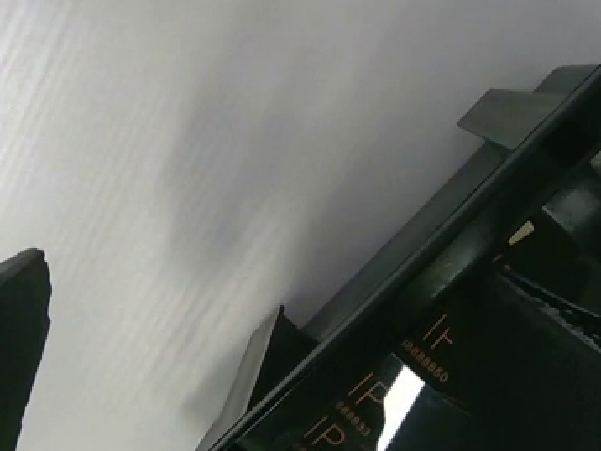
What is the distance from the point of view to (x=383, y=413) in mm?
158

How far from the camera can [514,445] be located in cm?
11.6

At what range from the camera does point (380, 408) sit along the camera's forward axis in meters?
0.158

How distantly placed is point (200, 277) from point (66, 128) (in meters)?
0.063

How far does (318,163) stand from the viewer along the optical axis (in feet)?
0.653

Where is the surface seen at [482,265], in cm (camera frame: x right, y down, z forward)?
(3.2, 0.7, 12.0)

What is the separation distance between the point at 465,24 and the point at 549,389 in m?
0.119

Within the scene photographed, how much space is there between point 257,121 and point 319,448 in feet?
0.307

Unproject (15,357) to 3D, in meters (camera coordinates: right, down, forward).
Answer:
(-0.055, 0.025, 0.125)

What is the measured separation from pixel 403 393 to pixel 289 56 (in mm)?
100

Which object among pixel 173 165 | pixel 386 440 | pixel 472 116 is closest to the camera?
pixel 386 440

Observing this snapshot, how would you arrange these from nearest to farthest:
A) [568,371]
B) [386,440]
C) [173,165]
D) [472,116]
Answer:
[568,371]
[386,440]
[472,116]
[173,165]

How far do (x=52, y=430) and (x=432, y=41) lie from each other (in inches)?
6.97

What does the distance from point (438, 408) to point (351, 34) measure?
0.105 metres

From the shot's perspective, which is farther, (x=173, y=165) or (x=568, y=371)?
(x=173, y=165)

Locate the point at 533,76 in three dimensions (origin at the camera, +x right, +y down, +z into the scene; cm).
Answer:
(6.7, -4.3, 18.9)

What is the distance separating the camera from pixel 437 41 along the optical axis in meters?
0.189

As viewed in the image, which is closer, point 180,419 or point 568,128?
point 568,128

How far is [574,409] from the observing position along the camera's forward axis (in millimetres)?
94

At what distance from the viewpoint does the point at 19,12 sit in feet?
0.640

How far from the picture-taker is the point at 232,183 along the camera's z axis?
0.663ft

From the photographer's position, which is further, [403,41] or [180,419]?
[180,419]

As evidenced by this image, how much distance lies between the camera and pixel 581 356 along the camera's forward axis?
0.093 m
